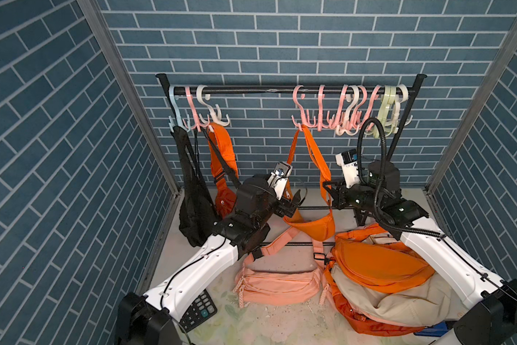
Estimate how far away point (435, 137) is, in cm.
106.4
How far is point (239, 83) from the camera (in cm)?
89.6
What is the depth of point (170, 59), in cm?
84.1
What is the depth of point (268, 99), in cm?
94.7
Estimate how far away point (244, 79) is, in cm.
89.1
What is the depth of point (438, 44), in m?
0.812
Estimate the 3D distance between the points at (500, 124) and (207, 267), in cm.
98.2
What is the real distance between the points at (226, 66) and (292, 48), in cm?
21.8
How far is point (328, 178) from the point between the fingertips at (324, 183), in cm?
2.5
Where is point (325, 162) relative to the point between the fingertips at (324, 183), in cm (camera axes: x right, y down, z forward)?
0.0, -5.6, -2.9
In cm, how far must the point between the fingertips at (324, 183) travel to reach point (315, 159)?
7.8
